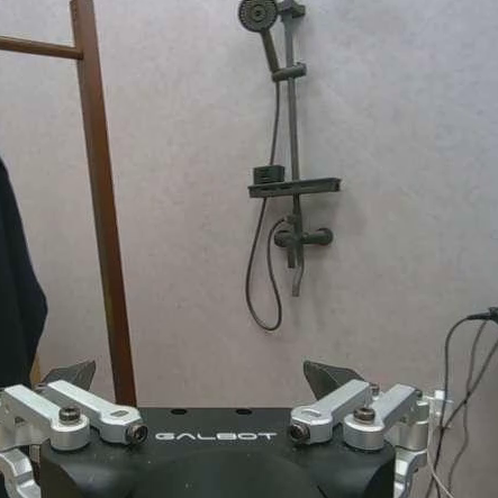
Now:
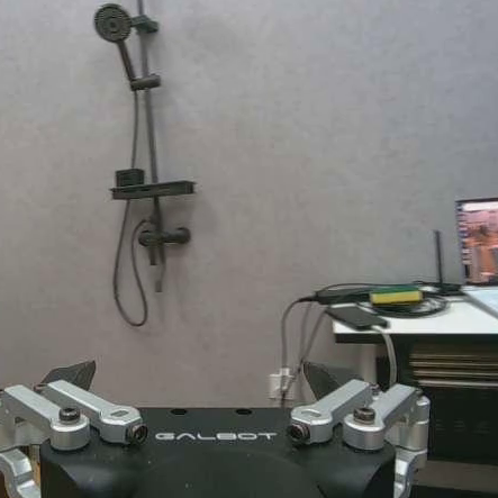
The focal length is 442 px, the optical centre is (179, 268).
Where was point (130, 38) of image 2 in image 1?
[275, 26]
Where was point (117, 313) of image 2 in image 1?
[249, 315]
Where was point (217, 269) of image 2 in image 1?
[362, 274]
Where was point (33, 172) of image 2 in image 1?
[168, 170]
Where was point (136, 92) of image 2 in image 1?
[278, 83]
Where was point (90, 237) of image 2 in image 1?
[223, 236]
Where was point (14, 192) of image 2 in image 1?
[149, 190]
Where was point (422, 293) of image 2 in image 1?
out of view
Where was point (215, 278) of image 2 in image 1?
[359, 284]
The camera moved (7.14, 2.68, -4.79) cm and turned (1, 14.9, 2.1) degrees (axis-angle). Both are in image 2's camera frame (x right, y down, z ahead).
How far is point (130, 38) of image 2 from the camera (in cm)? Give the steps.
In image 1: (275, 26)
Lens distortion: small
With the camera's turn undone = (275, 26) rotated by (-1, -14.9, -2.1) degrees = (150, 39)
Shift in x = 150 - 130 = 20 px
Pixels from centre = 150 - 179 = -29 px
Depth = (focal length * move right - pixels from centre * move ahead) / shift = (442 * 7.14 - (-29) * (-4.79)) / 20 = (3155.88 - 138.91) / 20 = 3016.97 / 20 = 150.8 cm
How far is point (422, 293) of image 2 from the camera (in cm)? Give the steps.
In image 1: out of view, so can't triangulate
Estimated depth ~ 111.4 cm
